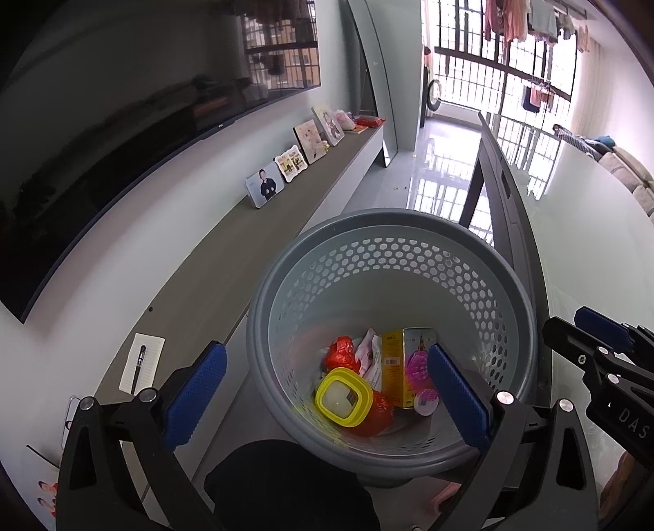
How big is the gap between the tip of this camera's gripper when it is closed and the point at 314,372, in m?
0.25

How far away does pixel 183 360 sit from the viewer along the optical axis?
0.52 m

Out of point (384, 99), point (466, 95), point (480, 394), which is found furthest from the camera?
point (466, 95)

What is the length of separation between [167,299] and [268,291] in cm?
59.3

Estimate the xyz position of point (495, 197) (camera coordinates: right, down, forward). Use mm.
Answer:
(418, -189, 498)

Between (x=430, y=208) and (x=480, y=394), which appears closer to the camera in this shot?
(x=480, y=394)

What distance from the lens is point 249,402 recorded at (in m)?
0.63

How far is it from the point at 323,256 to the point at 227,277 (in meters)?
0.48

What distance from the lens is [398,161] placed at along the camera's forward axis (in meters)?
1.96

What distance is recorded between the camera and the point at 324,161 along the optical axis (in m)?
1.11

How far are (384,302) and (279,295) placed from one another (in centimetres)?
17.6

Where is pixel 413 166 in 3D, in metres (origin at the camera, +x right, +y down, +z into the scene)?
(0.735, -0.915, 1.901)

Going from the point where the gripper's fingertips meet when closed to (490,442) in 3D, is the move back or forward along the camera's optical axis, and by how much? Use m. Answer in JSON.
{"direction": "back", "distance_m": 0.085}

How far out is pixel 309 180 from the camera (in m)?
1.00

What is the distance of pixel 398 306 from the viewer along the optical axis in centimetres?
35.7

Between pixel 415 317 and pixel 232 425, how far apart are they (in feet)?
1.91

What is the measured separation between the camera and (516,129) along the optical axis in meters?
0.53

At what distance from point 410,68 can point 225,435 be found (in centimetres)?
256.0

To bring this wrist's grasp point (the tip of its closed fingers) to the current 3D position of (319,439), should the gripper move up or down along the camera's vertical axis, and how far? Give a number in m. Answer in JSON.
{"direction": "down", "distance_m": 0.074}

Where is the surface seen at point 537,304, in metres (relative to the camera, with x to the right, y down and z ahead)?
(0.207, 0.030, 0.180)

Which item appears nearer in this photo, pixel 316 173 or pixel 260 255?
pixel 260 255

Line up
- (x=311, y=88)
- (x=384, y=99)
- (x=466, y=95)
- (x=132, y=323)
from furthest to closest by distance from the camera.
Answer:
(x=466, y=95)
(x=384, y=99)
(x=311, y=88)
(x=132, y=323)

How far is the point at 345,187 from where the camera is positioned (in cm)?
111.3

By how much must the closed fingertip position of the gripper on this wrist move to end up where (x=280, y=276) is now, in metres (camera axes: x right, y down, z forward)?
(-0.044, -0.032, 0.109)

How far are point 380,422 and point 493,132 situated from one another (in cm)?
69.9

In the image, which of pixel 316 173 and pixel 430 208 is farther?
pixel 430 208

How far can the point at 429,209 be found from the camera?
1491mm
